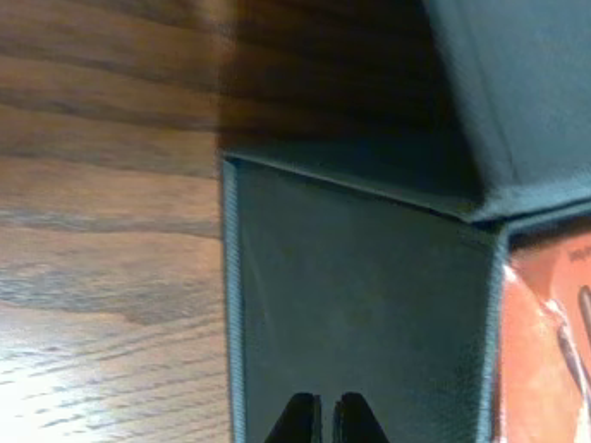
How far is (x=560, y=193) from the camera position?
0.08 meters

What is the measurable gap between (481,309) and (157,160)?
0.262 ft

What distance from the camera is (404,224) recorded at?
0.291 ft

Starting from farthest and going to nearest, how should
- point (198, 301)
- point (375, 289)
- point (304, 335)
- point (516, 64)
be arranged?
point (198, 301)
point (304, 335)
point (375, 289)
point (516, 64)

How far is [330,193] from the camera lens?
0.10 metres

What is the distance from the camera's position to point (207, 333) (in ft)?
0.48

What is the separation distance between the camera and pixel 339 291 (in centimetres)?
10.8

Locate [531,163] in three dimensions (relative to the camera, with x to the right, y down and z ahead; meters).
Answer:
(0.031, -0.008, 0.072)

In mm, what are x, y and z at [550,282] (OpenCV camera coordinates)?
(40, 9, 84)

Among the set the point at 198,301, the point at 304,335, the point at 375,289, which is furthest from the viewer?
the point at 198,301

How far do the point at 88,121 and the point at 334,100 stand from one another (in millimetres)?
63

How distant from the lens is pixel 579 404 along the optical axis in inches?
3.74

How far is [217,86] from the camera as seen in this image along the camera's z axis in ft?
0.43

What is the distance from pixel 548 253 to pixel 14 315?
4.12 inches

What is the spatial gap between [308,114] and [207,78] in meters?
0.03

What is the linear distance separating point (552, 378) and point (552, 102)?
0.04 metres

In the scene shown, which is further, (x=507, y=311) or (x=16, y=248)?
(x=16, y=248)

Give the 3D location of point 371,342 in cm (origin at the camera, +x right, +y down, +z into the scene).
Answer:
(1.4, 2.2, 10.2)

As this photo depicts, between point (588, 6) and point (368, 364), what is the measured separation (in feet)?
0.24

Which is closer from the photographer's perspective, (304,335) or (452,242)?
(452,242)

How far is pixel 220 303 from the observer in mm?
145

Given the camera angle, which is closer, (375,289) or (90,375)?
(375,289)

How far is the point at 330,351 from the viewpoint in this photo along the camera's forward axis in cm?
11.4
